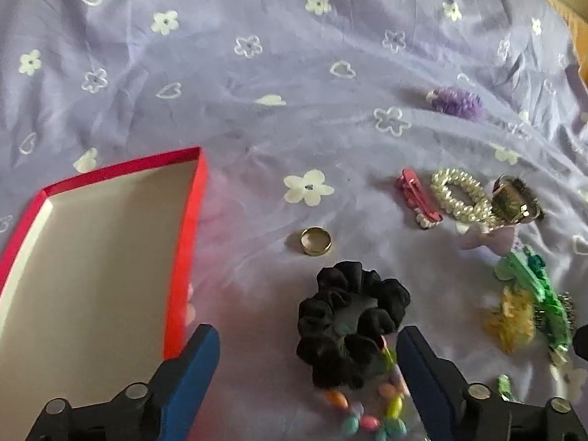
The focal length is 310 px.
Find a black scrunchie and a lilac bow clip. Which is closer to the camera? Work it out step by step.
Black scrunchie: pixel (348, 362), depth: about 14.4 cm
Lilac bow clip: pixel (500, 240), depth: about 19.2 cm
Depths: 14.4 < 19.2
Answer: black scrunchie
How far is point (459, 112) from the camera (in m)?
0.340
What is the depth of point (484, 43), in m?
0.414
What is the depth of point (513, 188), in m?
0.263
